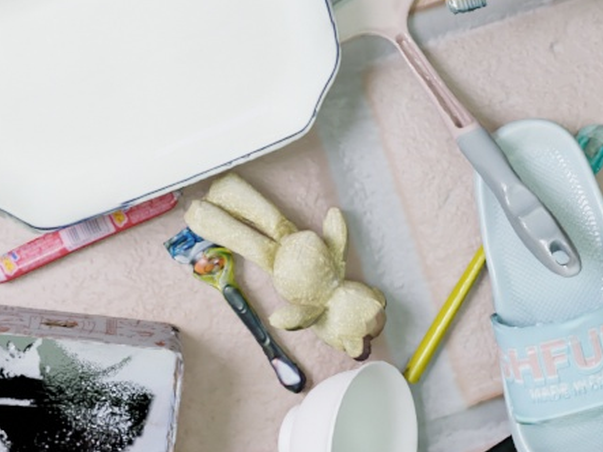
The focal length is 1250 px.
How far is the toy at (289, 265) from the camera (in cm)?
83.8
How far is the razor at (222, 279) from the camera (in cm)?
86.1
